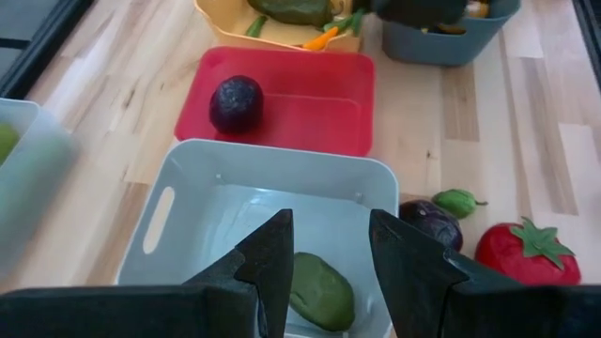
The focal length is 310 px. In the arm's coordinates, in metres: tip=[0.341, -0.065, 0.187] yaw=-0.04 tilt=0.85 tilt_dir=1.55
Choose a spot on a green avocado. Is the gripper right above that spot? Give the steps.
Green avocado: at (322, 296)
Spot straight below the gripper: (322, 286)
Error right in the picture ≈ 0.000 m
Error up in the picture ≈ -0.007 m
Picture right, in the arm's axes = (cos(yaw), sin(yaw)) = (cos(-0.04), sin(-0.04)) = (0.999, -0.040)
Picture up, in the arm's axes = (-sin(yaw), cos(yaw)) = (0.040, 0.999)
Move = error right × picture right + error up × picture up = 0.000 × (0.999, -0.040) + (-0.007) × (0.040, 0.999) = (0.000, -0.007) m
Goal = tip + move = (0.341, -0.065) + (0.000, -0.007) = (0.341, -0.072) m
Length of the move = √(0.000² + (-0.007)²) = 0.007 m
Lined up (within 0.02 m)? 0.007 < 0.02, so yes
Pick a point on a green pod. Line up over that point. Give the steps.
Green pod: at (455, 201)
Spot straight below the gripper: (322, 286)
Error right in the picture ≈ 0.131 m
Error up in the picture ≈ 0.079 m
Picture right, in the arm's axes = (cos(yaw), sin(yaw)) = (cos(-0.04), sin(-0.04)) = (0.999, -0.040)
Picture up, in the arm's axes = (-sin(yaw), cos(yaw)) = (0.040, 0.999)
Move = error right × picture right + error up × picture up = 0.131 × (0.999, -0.040) + 0.079 × (0.040, 0.999) = (0.134, 0.074) m
Goal = tip + move = (0.341, -0.065) + (0.134, 0.074) = (0.475, 0.009) m
Length of the move = √(0.134² + 0.074²) = 0.153 m
Lined up already (within 0.02 m)? 0.153 ≥ 0.02, so no
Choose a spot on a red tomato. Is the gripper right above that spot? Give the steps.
Red tomato: at (532, 270)
Spot straight below the gripper: (322, 286)
Error right in the picture ≈ 0.155 m
Error up in the picture ≈ 0.007 m
Picture right, in the arm's axes = (cos(yaw), sin(yaw)) = (cos(-0.04), sin(-0.04)) = (0.999, -0.040)
Picture up, in the arm's axes = (-sin(yaw), cos(yaw)) = (0.040, 0.999)
Move = error right × picture right + error up × picture up = 0.155 × (0.999, -0.040) + 0.007 × (0.040, 0.999) = (0.155, 0.001) m
Goal = tip + move = (0.341, -0.065) + (0.155, 0.001) = (0.496, -0.064) m
Length of the move = √(0.155² + 0.001²) = 0.155 m
Lined up (within 0.02 m)? 0.155 ≥ 0.02, so no
